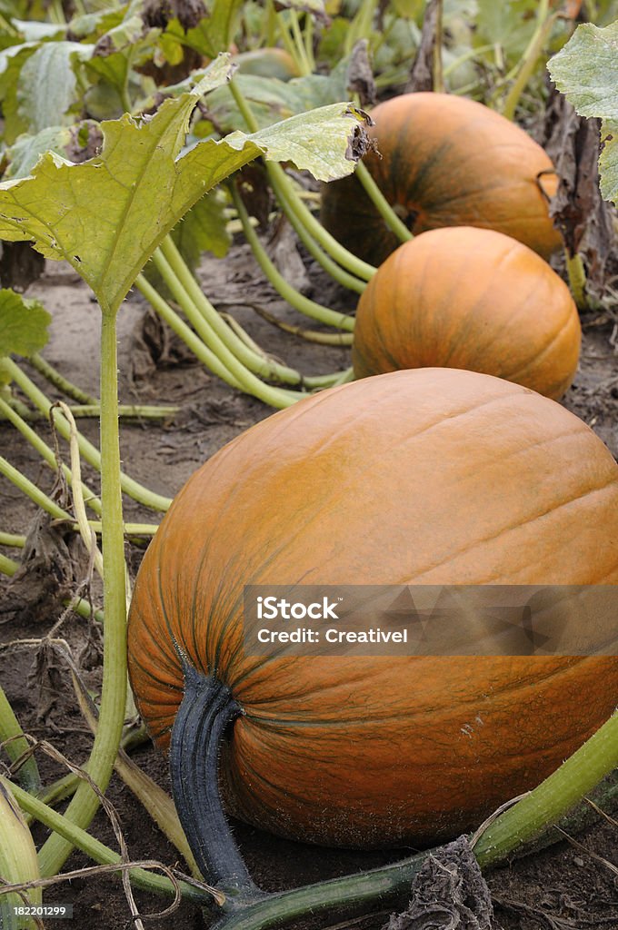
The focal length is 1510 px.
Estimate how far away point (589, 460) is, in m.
1.414
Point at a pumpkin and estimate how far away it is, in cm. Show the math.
Position in the image: (446, 176)
Opposite edges: (324, 185), (552, 170)
Size in pixels = √((552 − 324)² + (185 − 170)²) = 228 px
Physical size ≈ 33.6 cm
Distance from the camera = focal length × physical size / size in pixels = 1510 × 33.6 / 228 = 222.5 cm
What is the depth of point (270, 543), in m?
1.357
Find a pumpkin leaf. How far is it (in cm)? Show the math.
Position in the image: (277, 97)
Opposite edges: (208, 110), (346, 82)
Size in pixels = √((346 − 208)² + (110 − 82)²) = 141 px
Physical size ≈ 20.6 cm
Distance from the camera = focal length × physical size / size in pixels = 1510 × 20.6 / 141 = 220.6 cm
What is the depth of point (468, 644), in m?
1.330
